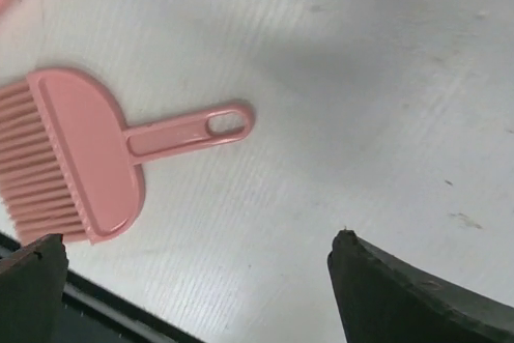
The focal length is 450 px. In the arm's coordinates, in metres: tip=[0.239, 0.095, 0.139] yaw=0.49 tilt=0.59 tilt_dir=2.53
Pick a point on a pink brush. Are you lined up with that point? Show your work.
Pink brush: pixel (65, 155)
Where the gripper would land: (259, 141)
Gap right in the image: about -0.131 m
Gap up in the image: about -0.020 m
Image right, in the arm's axes = (cos(yaw), sin(yaw)) = (cos(0.49), sin(0.49)) = (0.882, 0.471)
Image up, in the arm's axes = (-sin(yaw), cos(yaw)) = (-0.471, 0.882)
Move = gap right * image right + gap up * image up = -0.131 * (0.882, 0.471) + (-0.020) * (-0.471, 0.882) = (-0.106, -0.079) m
New position = tip + move = (0.239, 0.095) + (-0.106, -0.079) = (0.133, 0.016) m
Distance to move = sqrt((-0.106)^2 + (-0.079)^2) = 0.132 m
Lined up (within 0.02 m)? 0.132 >= 0.02, so no
